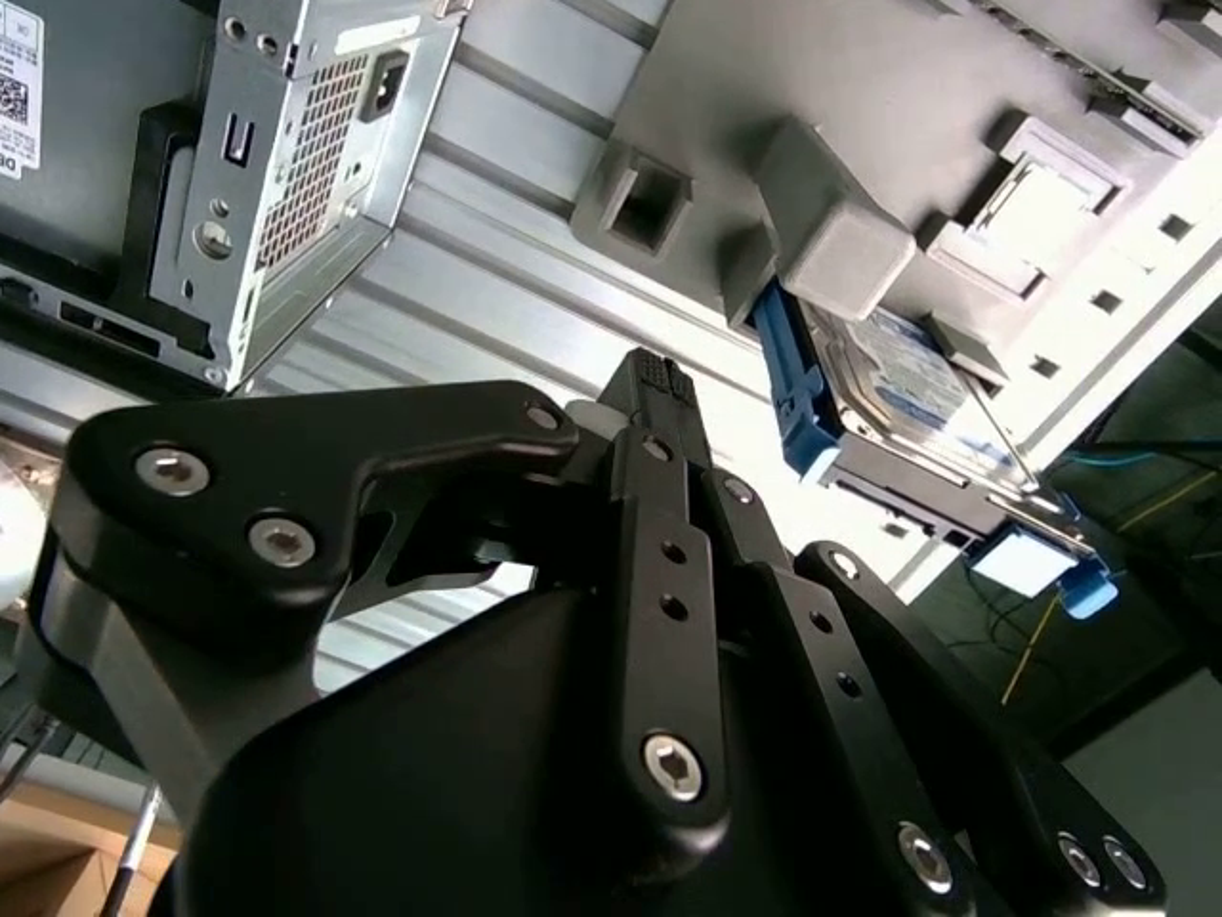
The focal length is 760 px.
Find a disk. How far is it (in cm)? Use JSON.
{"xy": [890, 373], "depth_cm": 28.0}
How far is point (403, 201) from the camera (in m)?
0.345
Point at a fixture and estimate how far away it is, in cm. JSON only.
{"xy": [841, 239], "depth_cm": 20.3}
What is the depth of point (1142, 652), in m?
1.609
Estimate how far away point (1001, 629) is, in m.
1.599
